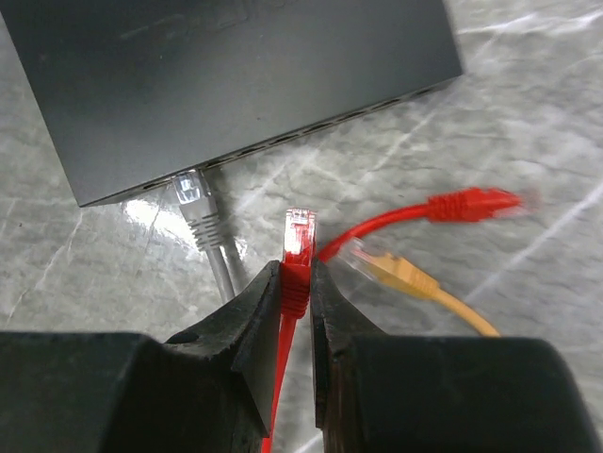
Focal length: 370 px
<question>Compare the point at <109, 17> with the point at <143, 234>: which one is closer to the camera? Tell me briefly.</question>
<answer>Should be the point at <109, 17>.</answer>
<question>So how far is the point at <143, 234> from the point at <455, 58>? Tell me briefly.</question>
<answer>Estimated: 152 millimetres.</answer>
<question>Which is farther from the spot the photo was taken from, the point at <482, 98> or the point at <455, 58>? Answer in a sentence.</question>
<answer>The point at <482, 98>, it's more distant.</answer>
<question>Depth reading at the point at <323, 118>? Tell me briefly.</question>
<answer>Depth: 139 millimetres.</answer>
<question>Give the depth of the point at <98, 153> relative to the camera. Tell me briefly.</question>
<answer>146 millimetres.</answer>
